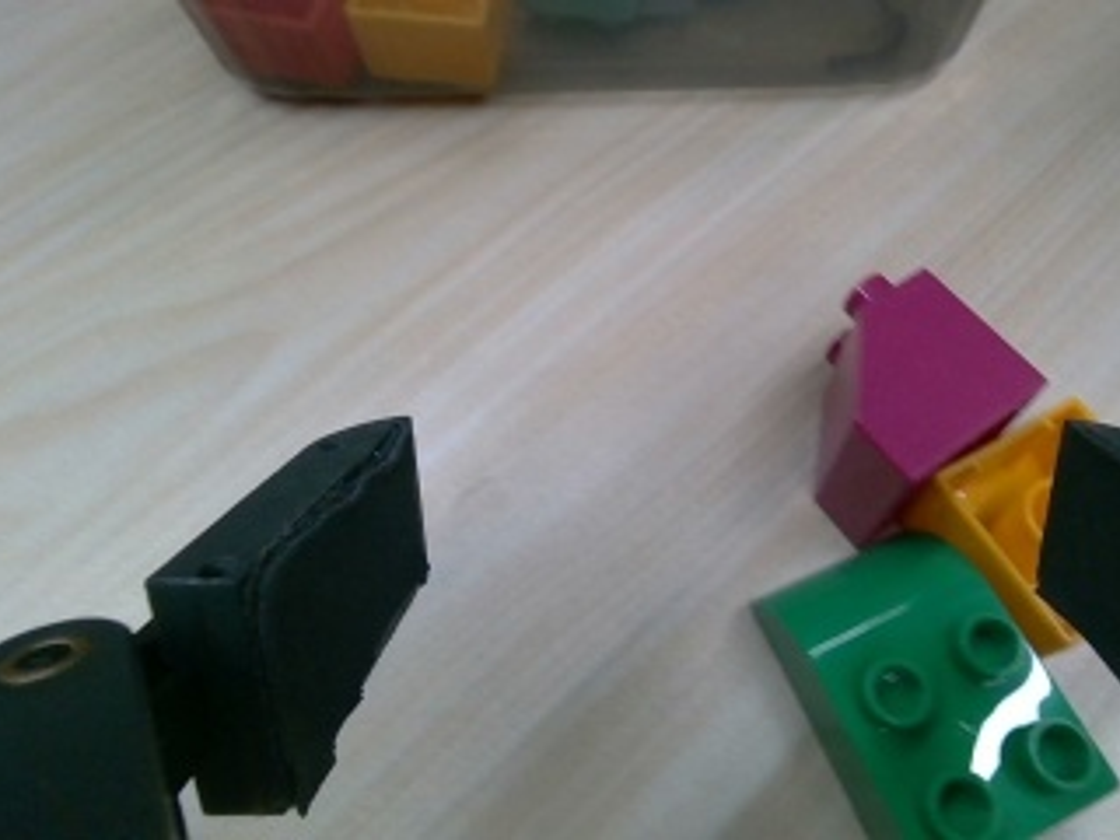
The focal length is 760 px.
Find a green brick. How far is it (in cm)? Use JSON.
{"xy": [967, 761], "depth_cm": 10.4}
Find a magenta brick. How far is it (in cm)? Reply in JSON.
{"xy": [936, 383], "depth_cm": 12.4}
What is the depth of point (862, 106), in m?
0.201
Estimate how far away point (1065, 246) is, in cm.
17.9
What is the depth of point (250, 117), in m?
0.194
